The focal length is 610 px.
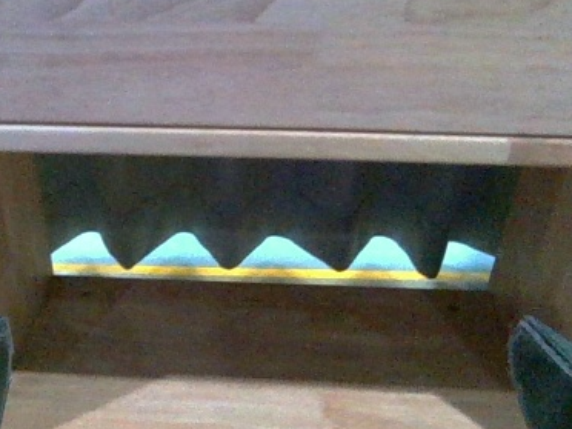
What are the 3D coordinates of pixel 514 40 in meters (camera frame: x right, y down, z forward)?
(0.120, -0.093, 0.340)

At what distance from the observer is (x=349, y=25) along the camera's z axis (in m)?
0.329

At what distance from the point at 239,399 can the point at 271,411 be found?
0.037 meters

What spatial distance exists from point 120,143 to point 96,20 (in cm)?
7.4

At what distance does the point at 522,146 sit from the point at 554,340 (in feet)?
0.988

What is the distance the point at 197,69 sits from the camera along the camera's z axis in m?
0.339

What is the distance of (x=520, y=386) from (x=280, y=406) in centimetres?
55.9

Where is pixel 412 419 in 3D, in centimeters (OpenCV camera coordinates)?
(12.4, 20.4, 63.5)

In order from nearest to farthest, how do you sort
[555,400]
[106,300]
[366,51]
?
[555,400], [366,51], [106,300]

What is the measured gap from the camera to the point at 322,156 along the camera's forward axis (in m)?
0.370

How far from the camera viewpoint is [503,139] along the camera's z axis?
374 mm

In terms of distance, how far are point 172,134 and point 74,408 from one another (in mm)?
379

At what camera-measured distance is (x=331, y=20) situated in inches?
12.89

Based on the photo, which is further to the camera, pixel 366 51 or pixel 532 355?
pixel 366 51

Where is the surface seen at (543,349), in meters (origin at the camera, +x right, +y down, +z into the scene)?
(0.038, 0.020, 0.098)

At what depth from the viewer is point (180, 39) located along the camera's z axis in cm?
32.8

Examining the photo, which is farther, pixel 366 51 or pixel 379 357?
pixel 379 357

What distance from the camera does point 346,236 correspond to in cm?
84.2

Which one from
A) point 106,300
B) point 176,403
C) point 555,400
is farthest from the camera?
point 106,300

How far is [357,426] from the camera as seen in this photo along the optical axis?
620 millimetres

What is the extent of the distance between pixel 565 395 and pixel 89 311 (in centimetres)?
73.6

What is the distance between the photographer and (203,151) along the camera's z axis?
36.6 centimetres
